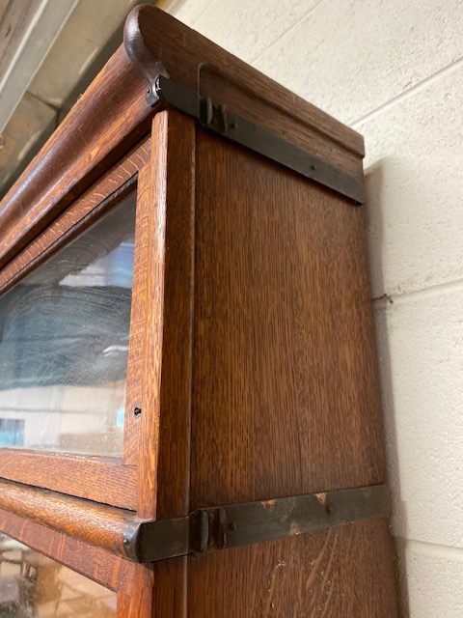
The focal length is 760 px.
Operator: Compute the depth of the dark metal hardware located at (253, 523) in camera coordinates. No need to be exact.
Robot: About 71 cm.
